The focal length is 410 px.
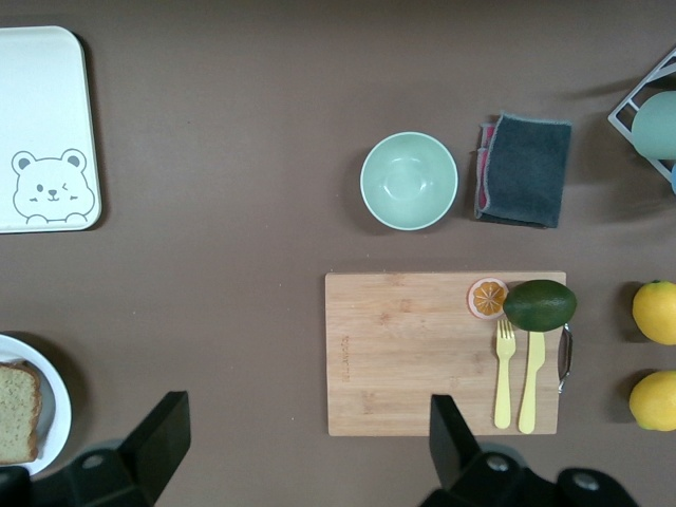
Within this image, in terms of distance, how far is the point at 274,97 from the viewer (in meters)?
0.55

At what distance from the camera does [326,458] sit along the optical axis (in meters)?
0.61

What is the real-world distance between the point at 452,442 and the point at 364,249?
459mm

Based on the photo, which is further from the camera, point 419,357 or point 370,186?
point 419,357

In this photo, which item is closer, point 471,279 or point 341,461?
point 471,279

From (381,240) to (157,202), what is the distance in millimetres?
319

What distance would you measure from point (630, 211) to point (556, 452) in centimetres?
36.3

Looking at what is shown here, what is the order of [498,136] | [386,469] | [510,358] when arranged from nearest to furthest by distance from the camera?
[498,136], [510,358], [386,469]

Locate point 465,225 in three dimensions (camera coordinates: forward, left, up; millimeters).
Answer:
(564, -172, 41)

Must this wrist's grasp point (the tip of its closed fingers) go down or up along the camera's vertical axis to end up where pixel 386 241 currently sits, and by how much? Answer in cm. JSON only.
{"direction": "up", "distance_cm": 7.9}

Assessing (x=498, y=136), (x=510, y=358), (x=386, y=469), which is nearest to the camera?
(x=498, y=136)

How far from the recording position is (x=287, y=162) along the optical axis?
0.56 m

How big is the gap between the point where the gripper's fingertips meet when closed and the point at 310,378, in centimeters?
44.9

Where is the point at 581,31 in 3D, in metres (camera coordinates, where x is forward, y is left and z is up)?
(0.532, -0.316, 0.295)

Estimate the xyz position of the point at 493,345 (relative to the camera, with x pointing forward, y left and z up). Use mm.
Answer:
(568, -214, -126)

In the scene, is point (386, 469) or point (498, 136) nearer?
point (498, 136)

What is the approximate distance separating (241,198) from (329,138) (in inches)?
5.75

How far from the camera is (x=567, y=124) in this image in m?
0.53

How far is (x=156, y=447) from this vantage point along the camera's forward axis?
0.12 metres

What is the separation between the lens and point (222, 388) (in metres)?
0.60

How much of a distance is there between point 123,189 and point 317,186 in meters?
0.27

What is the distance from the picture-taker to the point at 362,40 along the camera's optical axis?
1.773 ft

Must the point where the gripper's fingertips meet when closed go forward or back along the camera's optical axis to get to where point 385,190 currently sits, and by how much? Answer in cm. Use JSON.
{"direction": "forward", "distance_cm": 38.6}

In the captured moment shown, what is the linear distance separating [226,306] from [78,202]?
253mm

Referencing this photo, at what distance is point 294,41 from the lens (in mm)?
543

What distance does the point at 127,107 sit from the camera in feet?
1.83

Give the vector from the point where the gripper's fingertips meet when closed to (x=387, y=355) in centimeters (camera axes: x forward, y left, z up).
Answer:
(41.2, -7.6, -8.1)
